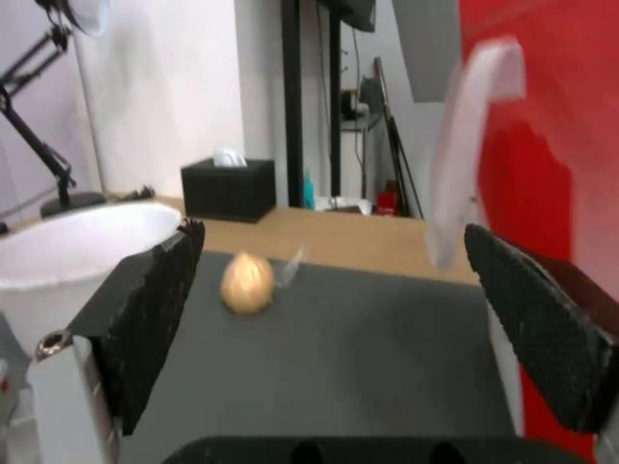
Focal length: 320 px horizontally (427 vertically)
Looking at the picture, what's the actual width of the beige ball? 7.3 cm
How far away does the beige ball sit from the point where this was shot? 43.7 cm
